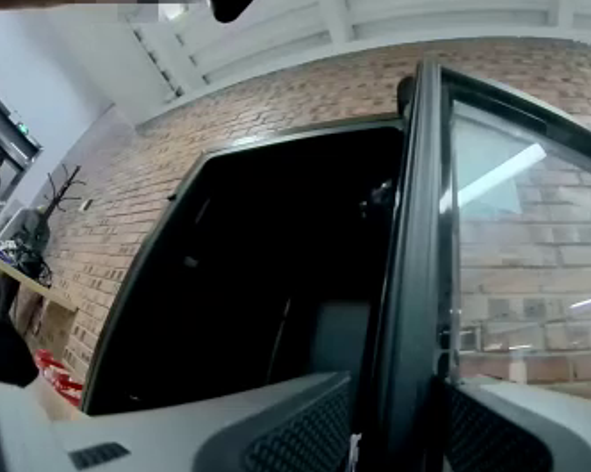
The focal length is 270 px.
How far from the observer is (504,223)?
14.1cm

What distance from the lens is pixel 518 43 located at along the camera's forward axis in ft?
2.873

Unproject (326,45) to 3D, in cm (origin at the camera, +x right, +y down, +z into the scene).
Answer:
(13.2, -135.1, 171.4)

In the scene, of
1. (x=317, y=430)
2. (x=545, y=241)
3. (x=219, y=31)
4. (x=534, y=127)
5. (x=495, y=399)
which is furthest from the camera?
(x=219, y=31)

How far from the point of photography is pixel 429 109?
0.161 m

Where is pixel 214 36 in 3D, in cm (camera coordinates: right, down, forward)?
(-81.5, -169.0, 214.5)

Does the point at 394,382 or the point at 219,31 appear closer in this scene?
the point at 394,382

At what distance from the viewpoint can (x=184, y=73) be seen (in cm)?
252.5

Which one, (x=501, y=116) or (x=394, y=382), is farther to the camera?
(x=501, y=116)

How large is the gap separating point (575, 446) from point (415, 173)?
137 millimetres

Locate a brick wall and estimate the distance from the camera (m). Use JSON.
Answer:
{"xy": [342, 91], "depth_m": 1.166}

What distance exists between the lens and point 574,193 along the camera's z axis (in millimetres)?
148

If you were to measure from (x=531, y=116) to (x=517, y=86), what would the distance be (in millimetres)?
915

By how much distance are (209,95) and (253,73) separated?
40.5 cm

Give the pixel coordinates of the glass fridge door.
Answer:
(413,294)

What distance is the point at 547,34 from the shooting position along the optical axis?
0.837 m

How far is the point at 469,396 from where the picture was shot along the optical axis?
68mm

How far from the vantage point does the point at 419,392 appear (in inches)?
3.53
